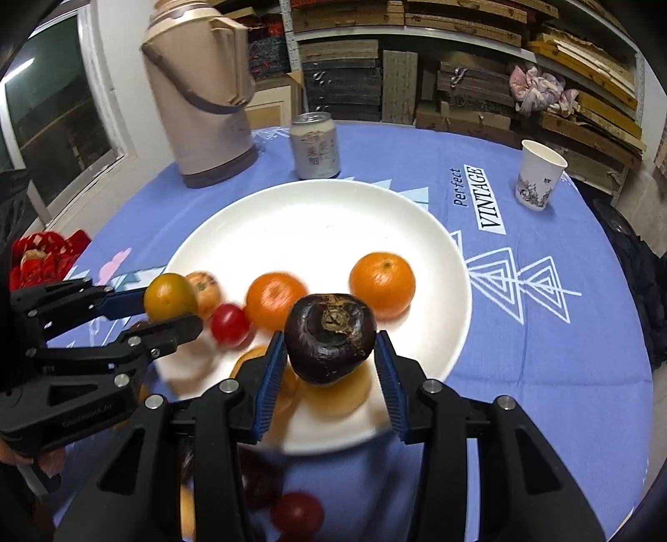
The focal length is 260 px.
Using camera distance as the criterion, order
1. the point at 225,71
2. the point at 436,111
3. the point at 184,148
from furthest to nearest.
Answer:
the point at 436,111 → the point at 184,148 → the point at 225,71

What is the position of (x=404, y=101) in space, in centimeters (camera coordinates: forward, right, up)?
(99.9, 36.4, 83.7)

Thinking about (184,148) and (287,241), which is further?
(184,148)

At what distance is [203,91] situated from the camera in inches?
10.85

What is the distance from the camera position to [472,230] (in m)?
0.249

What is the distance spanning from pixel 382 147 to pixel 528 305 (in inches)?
13.61

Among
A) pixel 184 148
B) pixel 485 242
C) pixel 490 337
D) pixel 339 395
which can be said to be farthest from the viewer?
pixel 184 148

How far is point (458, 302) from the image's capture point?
0.531 feet

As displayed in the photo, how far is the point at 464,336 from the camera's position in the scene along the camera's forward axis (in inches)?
5.48

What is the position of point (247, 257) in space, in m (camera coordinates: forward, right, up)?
(0.246, -0.081, 0.017)

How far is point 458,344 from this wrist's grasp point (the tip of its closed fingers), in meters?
0.077

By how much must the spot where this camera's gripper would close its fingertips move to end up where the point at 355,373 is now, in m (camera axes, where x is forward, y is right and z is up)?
(0.003, 0.013, -0.018)

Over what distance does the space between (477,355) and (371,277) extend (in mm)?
102

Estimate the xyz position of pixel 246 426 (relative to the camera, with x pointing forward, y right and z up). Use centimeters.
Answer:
(6.2, -2.4, -4.4)

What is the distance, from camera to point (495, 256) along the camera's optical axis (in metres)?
0.222

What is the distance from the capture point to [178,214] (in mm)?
339

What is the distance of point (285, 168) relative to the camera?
38.1 cm

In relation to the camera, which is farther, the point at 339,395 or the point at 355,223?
the point at 355,223

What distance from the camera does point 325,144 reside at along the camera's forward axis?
0.992 ft

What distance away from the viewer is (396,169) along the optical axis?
34.8 centimetres

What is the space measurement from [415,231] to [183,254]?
22.2 centimetres

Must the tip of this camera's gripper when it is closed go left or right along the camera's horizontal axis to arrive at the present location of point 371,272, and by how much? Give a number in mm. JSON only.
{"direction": "right", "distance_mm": 26}

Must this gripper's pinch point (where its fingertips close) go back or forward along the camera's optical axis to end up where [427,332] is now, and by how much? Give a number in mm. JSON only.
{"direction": "forward", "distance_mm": 39}

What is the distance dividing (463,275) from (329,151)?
0.238m

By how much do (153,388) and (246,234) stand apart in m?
0.181

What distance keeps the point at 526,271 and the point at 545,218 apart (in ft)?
0.430

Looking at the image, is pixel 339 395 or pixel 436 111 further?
pixel 436 111
